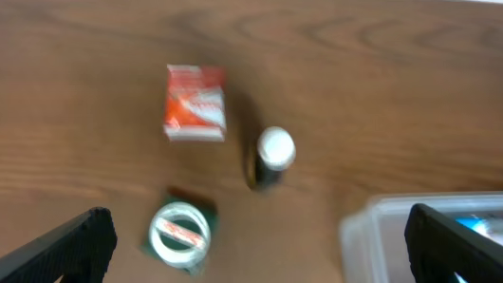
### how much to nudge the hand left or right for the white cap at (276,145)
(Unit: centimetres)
right 2.1 centimetres

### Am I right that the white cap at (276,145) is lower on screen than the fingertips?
no

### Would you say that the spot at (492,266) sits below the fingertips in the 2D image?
yes

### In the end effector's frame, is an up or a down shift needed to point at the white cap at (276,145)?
down

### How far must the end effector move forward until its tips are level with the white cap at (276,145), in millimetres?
167 millimetres

